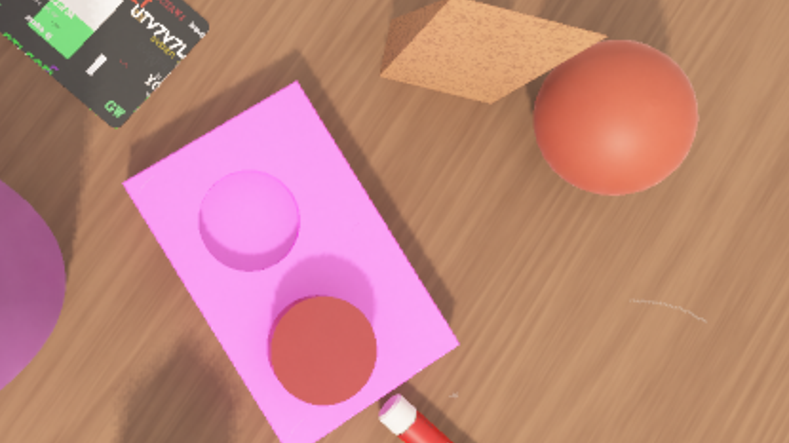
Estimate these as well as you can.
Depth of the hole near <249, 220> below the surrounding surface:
0.3 inches
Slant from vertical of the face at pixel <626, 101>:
71°
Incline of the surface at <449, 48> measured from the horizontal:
90°
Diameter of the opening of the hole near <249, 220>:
1.4 inches
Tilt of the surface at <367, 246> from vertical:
90°
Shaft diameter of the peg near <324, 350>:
1.4 inches
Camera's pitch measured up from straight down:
14°
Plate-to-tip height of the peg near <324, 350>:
0.6 inches
